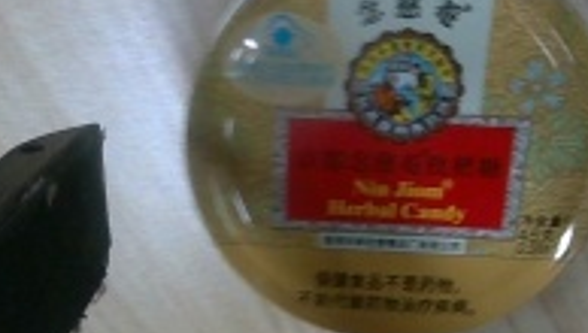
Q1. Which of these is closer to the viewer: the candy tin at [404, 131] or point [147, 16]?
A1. candy tin at [404, 131]

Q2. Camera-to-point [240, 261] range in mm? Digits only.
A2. 114

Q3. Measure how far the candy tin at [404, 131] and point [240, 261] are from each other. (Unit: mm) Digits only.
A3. 36

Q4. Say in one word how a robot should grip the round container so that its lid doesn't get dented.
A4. Gently

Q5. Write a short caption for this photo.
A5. Round gold tin of herbal candy

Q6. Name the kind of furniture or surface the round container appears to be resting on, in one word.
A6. Table

